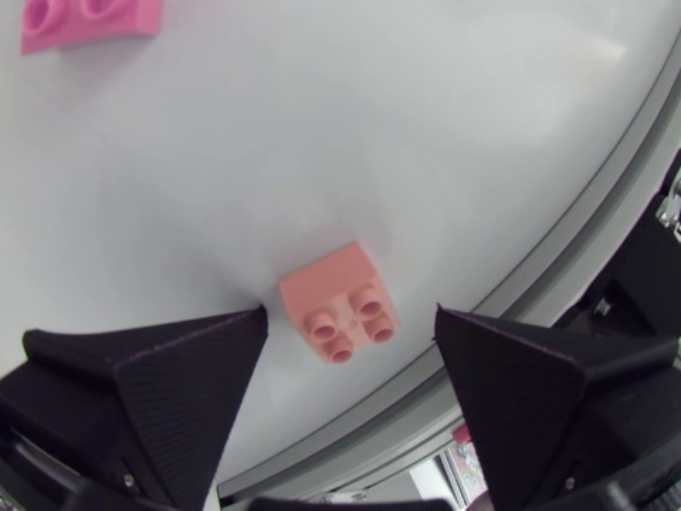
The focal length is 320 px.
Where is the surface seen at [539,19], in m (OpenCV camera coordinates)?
(0.073, -0.085, 0.077)

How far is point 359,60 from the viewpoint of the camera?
0.246 ft

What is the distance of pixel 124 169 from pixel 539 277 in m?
0.179

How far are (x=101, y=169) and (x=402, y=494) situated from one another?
124.5cm

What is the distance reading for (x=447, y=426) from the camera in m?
0.156

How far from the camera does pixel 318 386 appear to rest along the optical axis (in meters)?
0.158

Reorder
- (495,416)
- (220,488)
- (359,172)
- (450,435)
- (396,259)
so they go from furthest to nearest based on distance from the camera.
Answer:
(220,488) > (450,435) > (396,259) > (359,172) > (495,416)

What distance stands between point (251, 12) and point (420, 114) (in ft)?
0.189

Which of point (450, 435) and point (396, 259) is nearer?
point (396, 259)

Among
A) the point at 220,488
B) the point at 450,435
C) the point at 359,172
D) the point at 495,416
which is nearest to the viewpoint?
the point at 495,416

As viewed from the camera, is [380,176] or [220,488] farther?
[220,488]

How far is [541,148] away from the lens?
11.2cm

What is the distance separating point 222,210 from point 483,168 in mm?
92

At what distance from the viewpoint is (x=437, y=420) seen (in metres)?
0.145

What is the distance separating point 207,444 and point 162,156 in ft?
0.253

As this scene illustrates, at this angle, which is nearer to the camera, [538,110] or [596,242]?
[538,110]

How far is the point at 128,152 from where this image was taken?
7.0cm

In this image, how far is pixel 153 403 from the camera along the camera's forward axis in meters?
0.049

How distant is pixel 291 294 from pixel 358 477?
14.9cm

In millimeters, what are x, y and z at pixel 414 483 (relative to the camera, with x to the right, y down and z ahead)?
(264, 850, 951)

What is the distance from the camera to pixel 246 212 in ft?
0.301

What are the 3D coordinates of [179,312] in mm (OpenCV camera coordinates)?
(-58, 22, 105)

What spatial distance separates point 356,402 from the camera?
0.182 m
